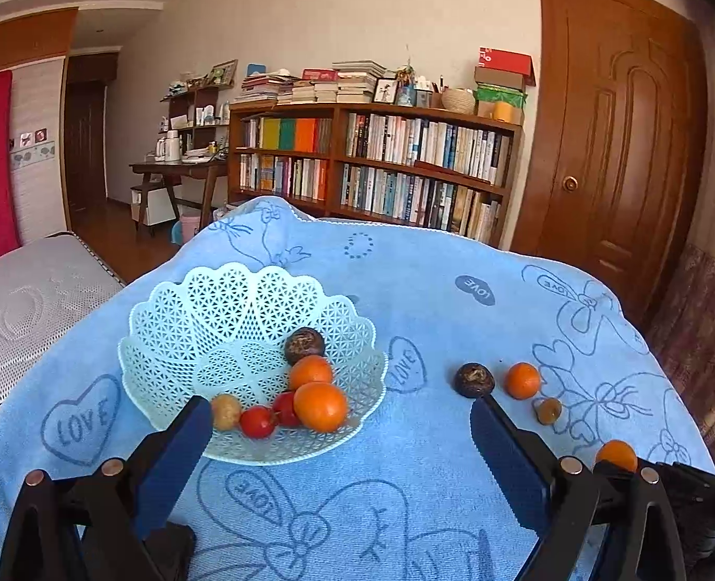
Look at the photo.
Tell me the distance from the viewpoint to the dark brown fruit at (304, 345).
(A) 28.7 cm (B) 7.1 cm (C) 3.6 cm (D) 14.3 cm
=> (A) 28.7 cm
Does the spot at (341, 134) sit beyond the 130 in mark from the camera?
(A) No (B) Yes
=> (A) No
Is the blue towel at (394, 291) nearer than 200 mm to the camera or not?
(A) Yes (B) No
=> (B) No
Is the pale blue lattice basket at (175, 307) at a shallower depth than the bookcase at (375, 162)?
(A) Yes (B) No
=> (A) Yes
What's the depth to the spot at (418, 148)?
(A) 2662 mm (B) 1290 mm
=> (B) 1290 mm
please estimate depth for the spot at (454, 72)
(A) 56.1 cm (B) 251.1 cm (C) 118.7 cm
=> (C) 118.7 cm
